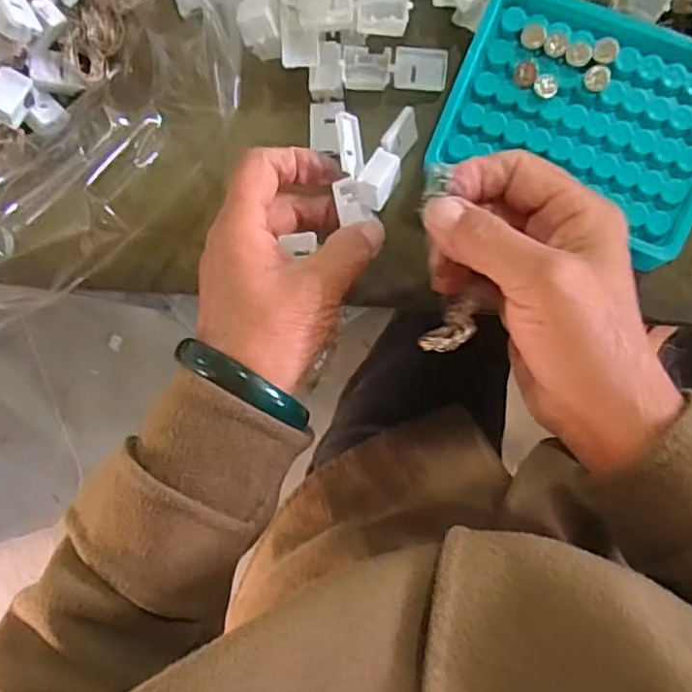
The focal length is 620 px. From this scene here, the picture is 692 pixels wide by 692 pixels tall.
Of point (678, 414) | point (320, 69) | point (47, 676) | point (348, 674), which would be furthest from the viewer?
point (320, 69)

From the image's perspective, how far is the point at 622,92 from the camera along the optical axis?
313 mm

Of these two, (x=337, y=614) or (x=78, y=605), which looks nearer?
(x=337, y=614)

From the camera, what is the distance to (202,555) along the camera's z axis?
275 mm

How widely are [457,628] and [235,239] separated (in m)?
0.189

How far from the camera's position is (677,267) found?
0.331m

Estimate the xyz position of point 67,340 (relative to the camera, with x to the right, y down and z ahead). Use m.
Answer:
(-0.542, 0.000, 1.225)

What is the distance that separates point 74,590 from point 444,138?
27.7cm

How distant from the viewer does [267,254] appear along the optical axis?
288 mm

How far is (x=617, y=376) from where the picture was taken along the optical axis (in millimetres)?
237

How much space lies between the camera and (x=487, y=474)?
0.453 meters

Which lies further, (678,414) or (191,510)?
(191,510)

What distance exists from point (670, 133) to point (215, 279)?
0.225m

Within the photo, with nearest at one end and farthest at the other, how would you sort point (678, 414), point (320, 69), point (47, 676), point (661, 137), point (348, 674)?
point (348, 674) < point (678, 414) < point (47, 676) < point (661, 137) < point (320, 69)

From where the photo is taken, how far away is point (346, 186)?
1.058 ft

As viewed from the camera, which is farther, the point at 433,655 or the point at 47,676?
the point at 47,676

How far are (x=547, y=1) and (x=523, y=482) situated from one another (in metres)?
0.261

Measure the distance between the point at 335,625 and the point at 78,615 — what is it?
13.1cm

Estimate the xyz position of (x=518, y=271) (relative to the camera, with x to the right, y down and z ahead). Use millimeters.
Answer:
(66, -26, 243)

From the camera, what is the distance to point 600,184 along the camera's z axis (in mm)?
315

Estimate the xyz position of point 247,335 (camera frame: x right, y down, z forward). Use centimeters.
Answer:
(-4.3, -0.2, 27.5)

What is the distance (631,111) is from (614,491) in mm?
181

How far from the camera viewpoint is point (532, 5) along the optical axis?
323 millimetres
